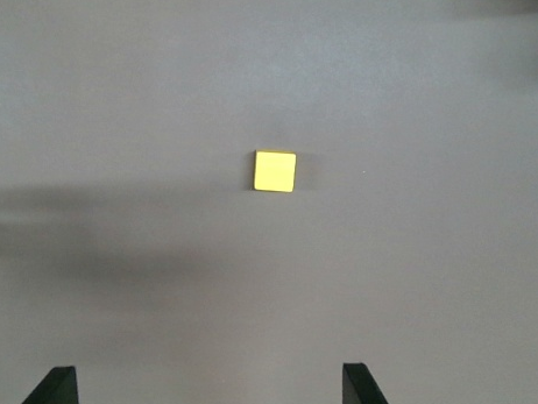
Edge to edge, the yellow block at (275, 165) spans 5.1 cm.
